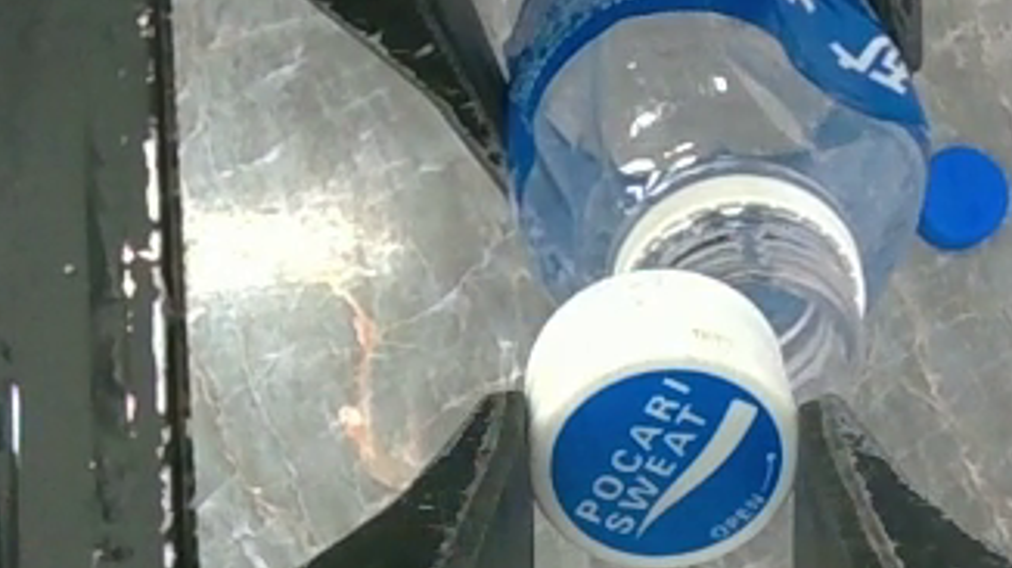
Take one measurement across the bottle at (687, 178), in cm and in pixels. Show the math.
Actual size ~ 5.9 cm
Edges: (510, 178), (923, 178)
Size in the image = 923 - 510 = 413 px
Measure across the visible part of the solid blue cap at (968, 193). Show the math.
Actual size ~ 3.1 cm
Edges: (956, 249), (978, 149)
Size in the image = sqrt((978 - 956)**2 + (249 - 149)**2) = 102 px
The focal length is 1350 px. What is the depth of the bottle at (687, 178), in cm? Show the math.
Distance from the camera = focal length * actual size / size in the image = 1350 * 5.9 / 413 = 19.3 cm
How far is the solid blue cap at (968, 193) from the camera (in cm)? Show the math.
Distance from the camera = focal length * actual size / size in the image = 1350 * 3.1 / 102 = 41.0 cm
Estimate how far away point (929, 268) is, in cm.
40.6
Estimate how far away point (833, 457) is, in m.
0.120
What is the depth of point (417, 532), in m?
0.102
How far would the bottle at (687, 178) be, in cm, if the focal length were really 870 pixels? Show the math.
Distance from the camera = focal length * actual size / size in the image = 870 * 5.9 / 413 = 12.4 cm
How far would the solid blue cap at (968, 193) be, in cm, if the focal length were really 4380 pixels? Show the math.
Distance from the camera = focal length * actual size / size in the image = 4380 * 3.1 / 102 = 133.1 cm
